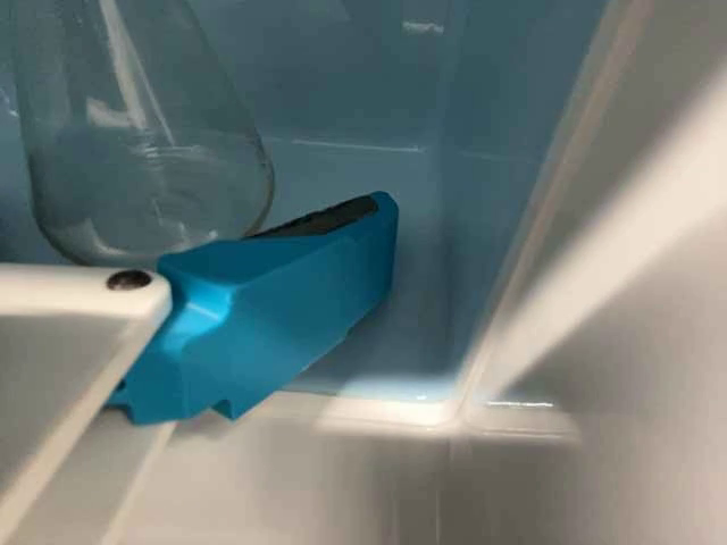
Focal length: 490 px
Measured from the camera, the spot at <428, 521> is 5.0 inches away.
